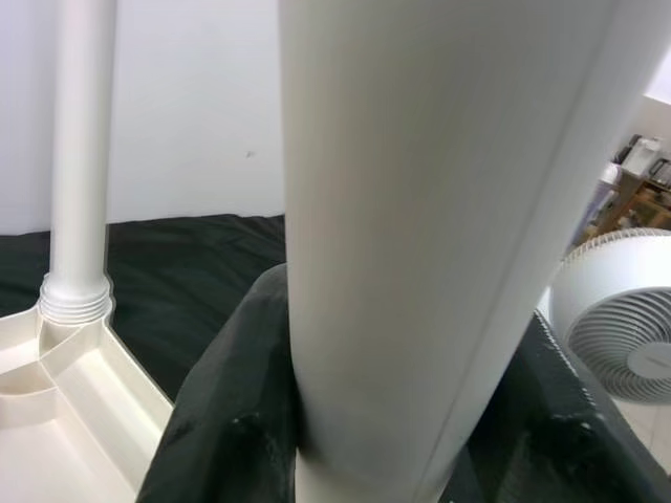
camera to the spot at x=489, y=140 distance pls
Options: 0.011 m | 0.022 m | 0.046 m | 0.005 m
0.046 m
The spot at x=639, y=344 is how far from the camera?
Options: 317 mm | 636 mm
636 mm
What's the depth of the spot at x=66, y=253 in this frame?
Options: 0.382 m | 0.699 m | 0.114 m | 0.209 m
0.382 m
